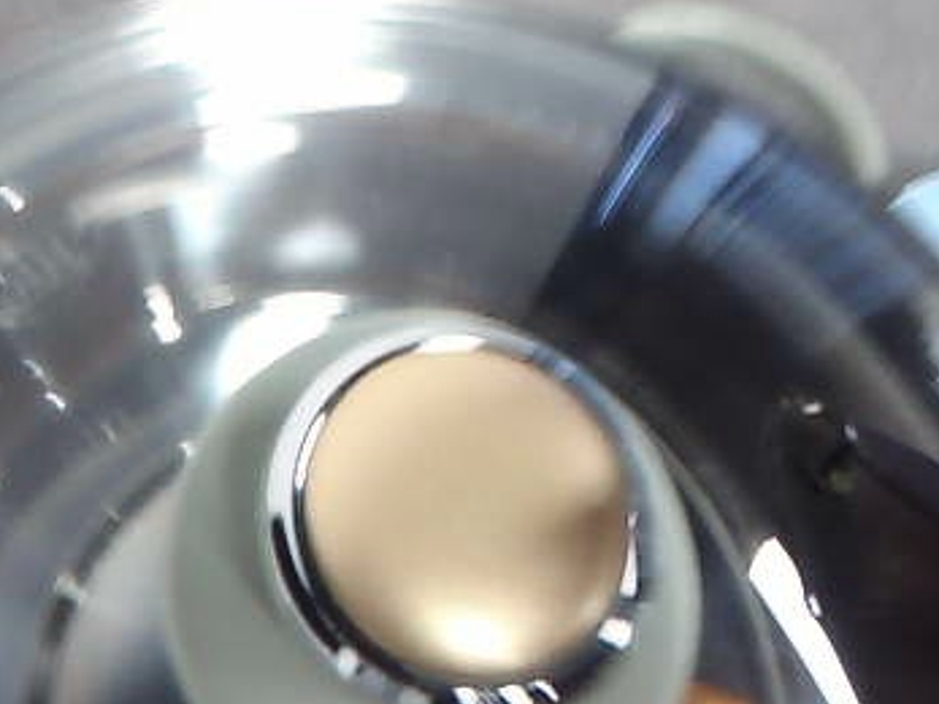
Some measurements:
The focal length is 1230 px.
Question: Is the arm lined up on the knob at pixel 461,526, give or take 43 millimeters?
Answer: Yes

Question: How much farther forward along the tool axis is the knob at pixel 461,526 than the fingertips, in mm? A rough figure will do.
Answer: 6

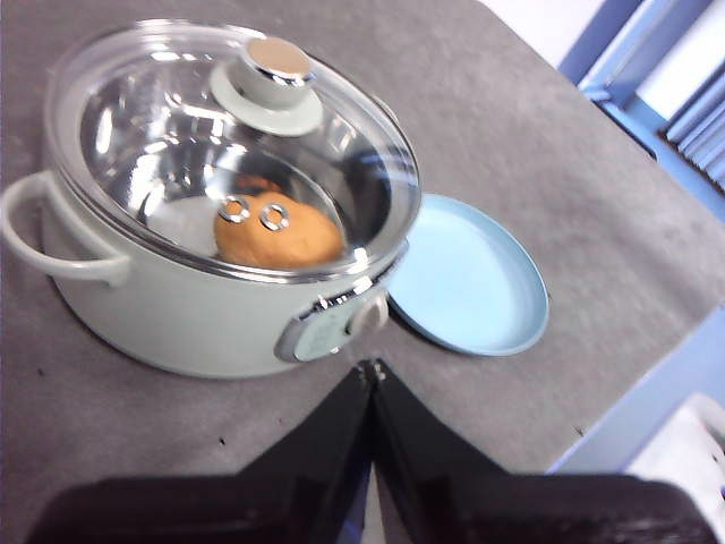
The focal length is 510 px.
Question: How much farther forward along the tool axis is the single orange-brown potato than the fingertips, in mm? A rough figure will do.
Answer: 215

